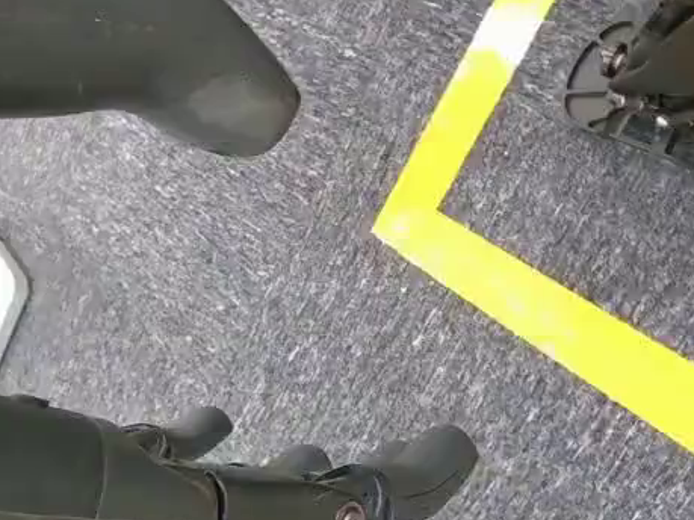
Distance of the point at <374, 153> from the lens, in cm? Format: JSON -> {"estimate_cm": 74.6}
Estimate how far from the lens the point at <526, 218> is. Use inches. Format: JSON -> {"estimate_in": 24.9}
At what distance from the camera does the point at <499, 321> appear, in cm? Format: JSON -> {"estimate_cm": 63.3}
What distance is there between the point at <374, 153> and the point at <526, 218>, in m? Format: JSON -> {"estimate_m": 0.197}
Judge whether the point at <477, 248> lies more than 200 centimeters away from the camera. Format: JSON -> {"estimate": false}
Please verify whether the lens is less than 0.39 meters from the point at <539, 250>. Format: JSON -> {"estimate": false}
